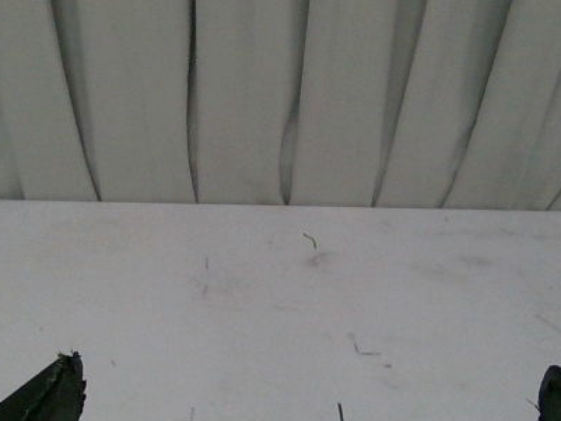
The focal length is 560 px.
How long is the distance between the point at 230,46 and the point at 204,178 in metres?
0.165

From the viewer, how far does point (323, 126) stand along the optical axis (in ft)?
2.111

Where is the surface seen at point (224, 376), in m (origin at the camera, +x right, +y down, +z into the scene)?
(-0.045, 0.135, 0.443)

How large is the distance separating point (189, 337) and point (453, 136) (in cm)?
38.8

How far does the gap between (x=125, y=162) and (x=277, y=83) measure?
204 mm

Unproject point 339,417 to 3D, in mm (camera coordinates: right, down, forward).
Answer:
(44, 155, 412)

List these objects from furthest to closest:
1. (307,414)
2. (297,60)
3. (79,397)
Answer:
(297,60) > (307,414) > (79,397)

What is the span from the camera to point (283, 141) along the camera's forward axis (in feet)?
2.177

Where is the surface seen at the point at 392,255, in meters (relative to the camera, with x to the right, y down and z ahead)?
(0.123, 0.050, 0.622)

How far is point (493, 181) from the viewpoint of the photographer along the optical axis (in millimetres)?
697

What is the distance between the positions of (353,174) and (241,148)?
0.139 m

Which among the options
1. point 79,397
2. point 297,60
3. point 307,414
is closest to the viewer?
point 79,397

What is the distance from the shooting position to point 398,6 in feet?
1.920

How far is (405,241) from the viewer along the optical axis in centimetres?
65.2

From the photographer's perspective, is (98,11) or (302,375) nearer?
(302,375)

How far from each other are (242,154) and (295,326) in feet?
0.793

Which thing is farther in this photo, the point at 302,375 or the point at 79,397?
the point at 302,375

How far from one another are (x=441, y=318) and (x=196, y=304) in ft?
0.761

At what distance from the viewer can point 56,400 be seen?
0.084 meters

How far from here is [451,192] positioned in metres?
0.710

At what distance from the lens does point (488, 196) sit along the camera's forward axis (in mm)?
713

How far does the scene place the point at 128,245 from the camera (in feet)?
1.999
